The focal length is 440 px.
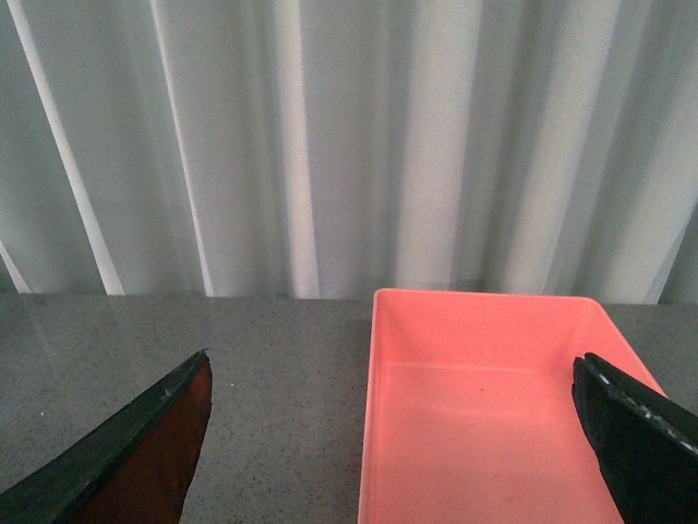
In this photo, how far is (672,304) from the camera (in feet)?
2.118

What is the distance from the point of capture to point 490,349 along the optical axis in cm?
52.6

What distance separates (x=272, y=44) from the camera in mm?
512

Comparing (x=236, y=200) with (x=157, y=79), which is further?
(x=236, y=200)

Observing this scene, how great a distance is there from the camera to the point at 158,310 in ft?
2.097

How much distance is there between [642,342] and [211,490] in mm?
552

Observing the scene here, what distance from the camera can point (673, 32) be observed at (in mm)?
495

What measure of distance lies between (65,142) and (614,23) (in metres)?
0.654

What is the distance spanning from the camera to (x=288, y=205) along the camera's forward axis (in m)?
0.605

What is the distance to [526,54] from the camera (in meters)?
0.510

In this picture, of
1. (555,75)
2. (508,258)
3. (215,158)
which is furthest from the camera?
(508,258)

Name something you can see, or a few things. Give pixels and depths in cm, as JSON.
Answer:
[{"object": "bin", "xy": [490, 416], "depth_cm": 46.5}]

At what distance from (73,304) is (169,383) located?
0.691 meters

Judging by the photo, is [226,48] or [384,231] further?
[384,231]

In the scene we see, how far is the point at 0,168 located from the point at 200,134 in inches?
11.37

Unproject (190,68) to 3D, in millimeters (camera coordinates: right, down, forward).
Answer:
(-187, -234, 507)

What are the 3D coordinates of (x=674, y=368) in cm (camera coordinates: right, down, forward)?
(39.5, 12.3, 52.3)

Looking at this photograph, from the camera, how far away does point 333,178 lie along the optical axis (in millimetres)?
580
